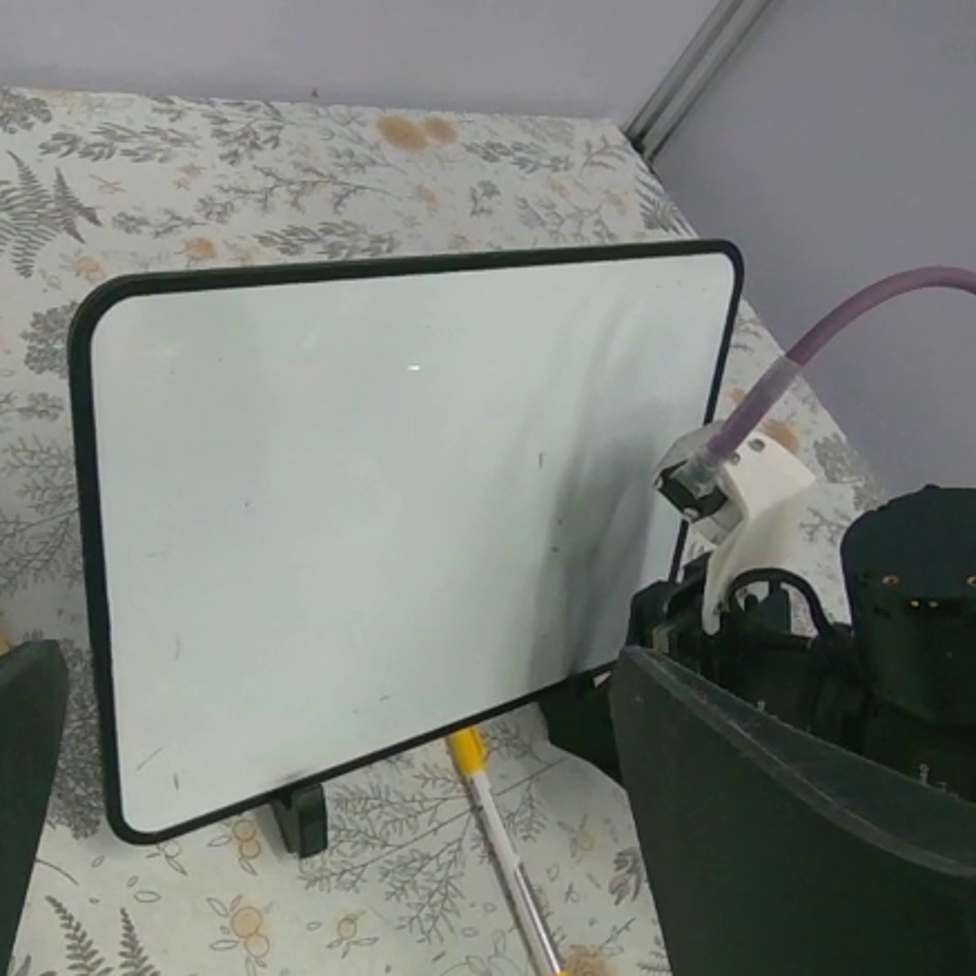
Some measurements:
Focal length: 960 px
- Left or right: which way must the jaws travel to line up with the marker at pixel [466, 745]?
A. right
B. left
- A
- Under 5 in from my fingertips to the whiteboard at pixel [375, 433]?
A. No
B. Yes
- A
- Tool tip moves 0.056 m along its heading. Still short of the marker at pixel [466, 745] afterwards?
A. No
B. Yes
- B
